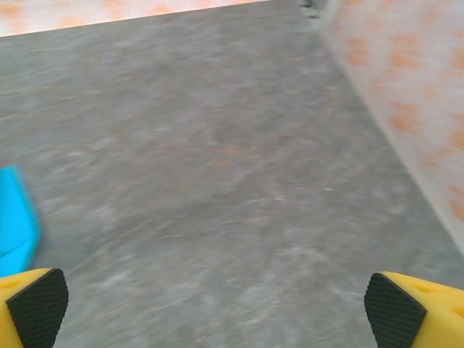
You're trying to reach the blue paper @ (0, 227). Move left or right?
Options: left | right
left

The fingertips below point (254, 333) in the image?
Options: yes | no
no

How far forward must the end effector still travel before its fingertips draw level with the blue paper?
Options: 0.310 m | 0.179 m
0.179 m

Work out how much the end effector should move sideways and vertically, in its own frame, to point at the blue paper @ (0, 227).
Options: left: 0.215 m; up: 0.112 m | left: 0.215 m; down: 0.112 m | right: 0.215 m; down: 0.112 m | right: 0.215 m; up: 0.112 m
left: 0.215 m; down: 0.112 m

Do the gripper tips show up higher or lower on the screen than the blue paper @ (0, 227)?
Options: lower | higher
lower

